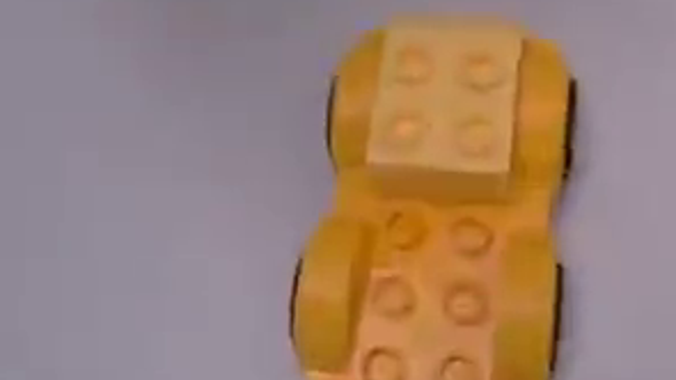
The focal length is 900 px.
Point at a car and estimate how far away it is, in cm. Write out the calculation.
Location: (431, 275)
Edge pixels: (332, 205), (555, 227)
Size in pixels = sqrt((555 - 332)^2 + (227 - 205)^2) = 224 px
Physical size: about 5.3 cm
Depth = focal length * physical size / size in pixels = 900 * 5.3 / 224 = 21.3 cm
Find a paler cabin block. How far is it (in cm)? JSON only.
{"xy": [445, 101], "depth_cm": 20.2}
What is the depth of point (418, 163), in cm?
19.6
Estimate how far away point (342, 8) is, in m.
0.263
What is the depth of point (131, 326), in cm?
22.5
